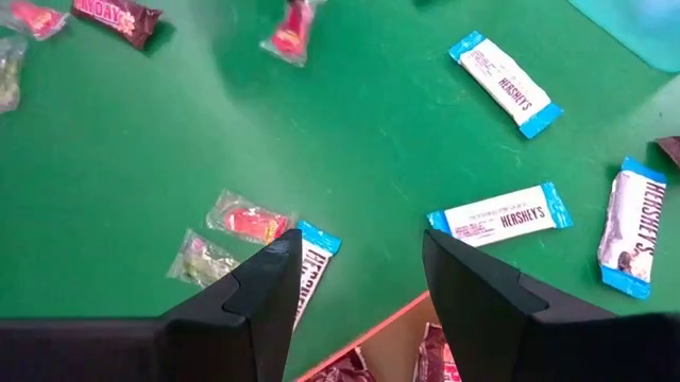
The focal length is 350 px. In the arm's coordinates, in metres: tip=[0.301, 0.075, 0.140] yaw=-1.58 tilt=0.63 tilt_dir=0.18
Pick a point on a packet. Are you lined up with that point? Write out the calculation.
Packet: pixel (639, 187)
Spot straight below the gripper: (381, 268)
Gap right in the image: about 0.182 m
Gap up in the image: about 0.055 m
Image right, in the arm's axes = (cos(yaw), sin(yaw)) = (cos(-1.58), sin(-1.58)) = (-0.009, -1.000)
Image up, in the arm's axes = (-sin(yaw), cos(yaw)) = (1.000, -0.009)
Move = gap right * image right + gap up * image up = 0.182 * (-0.009, -1.000) + 0.055 * (1.000, -0.009) = (0.053, -0.182) m
New position = tip + move = (0.301, 0.075) + (0.053, -0.182) = (0.354, -0.107) m
Length of the move = sqrt(0.053^2 + (-0.182)^2) = 0.190 m
Lined up (within 0.02 m)? 0.190 >= 0.02, so no
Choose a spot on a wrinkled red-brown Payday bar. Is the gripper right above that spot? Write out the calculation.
Wrinkled red-brown Payday bar: pixel (142, 19)
Spot straight below the gripper: (381, 268)
Gap right in the image: about -0.202 m
Gap up in the image: about 0.214 m
Image right, in the arm's axes = (cos(yaw), sin(yaw)) = (cos(-1.58), sin(-1.58)) = (-0.009, -1.000)
Image up, in the arm's axes = (-sin(yaw), cos(yaw)) = (1.000, -0.009)
Move = gap right * image right + gap up * image up = -0.202 * (-0.009, -1.000) + 0.214 * (1.000, -0.009) = (0.216, 0.200) m
New position = tip + move = (0.301, 0.075) + (0.216, 0.200) = (0.517, 0.275) m
Length of the move = sqrt(0.216^2 + 0.200^2) = 0.294 m
Lined up (within 0.02 m)? 0.294 >= 0.02, so no
